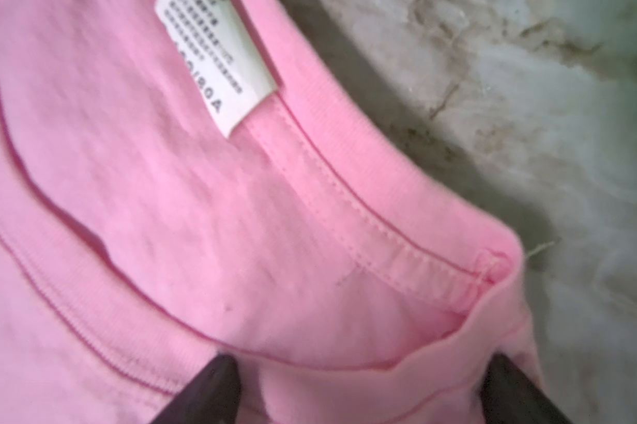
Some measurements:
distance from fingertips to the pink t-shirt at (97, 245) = 7.8 centimetres
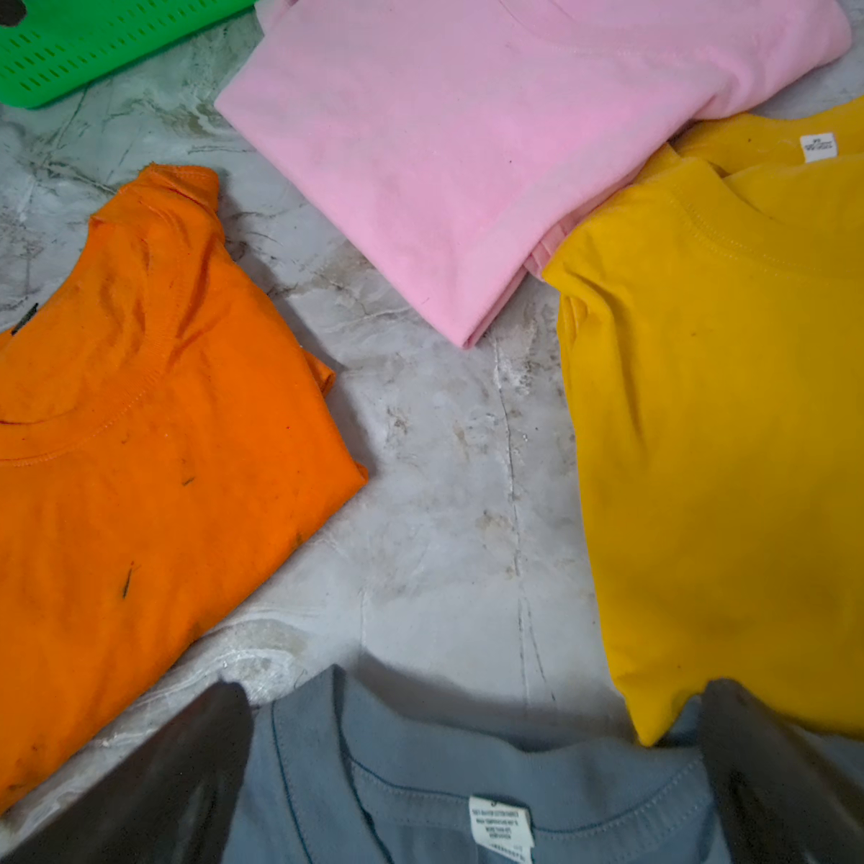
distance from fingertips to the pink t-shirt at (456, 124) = 25.4 centimetres
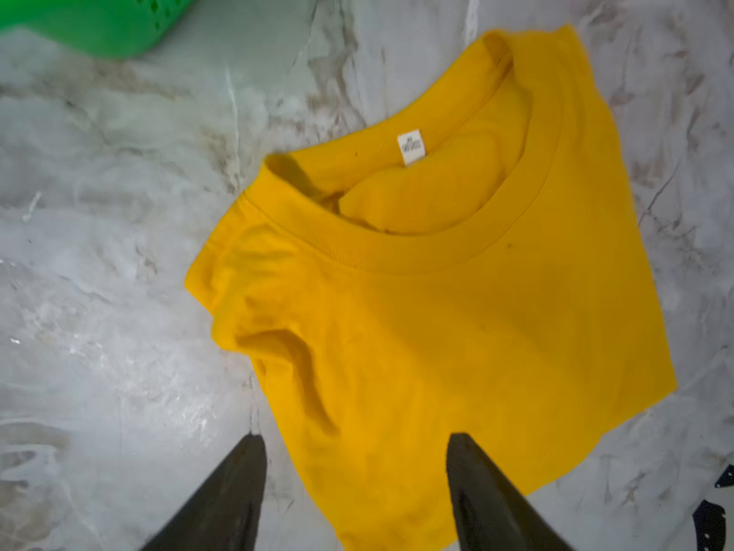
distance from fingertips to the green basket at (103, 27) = 17.1 centimetres
